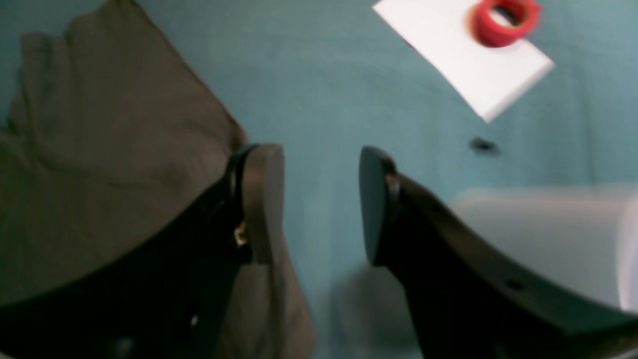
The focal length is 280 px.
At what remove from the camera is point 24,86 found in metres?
0.25

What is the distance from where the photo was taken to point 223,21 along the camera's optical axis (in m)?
0.25

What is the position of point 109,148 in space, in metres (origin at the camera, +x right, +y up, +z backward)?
(-0.182, 0.027, -0.239)

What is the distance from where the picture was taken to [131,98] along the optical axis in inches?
9.69

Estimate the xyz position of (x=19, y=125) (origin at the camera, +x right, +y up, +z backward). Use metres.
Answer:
(-0.270, 0.048, -0.245)

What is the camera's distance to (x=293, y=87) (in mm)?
242

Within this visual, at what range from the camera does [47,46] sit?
256 millimetres

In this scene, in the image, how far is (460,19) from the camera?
0.811 feet

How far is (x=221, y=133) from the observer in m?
0.24

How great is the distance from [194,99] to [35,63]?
16.0cm

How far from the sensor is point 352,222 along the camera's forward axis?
222mm

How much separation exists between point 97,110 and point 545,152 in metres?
0.39

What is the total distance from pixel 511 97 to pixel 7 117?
450 millimetres

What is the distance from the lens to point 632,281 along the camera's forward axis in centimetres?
20.9

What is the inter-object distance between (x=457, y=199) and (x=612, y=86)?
0.571 feet

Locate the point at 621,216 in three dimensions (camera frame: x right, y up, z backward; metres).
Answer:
(0.238, -0.029, -0.214)

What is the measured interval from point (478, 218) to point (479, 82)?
4.62 inches

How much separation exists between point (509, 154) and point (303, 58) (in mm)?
193
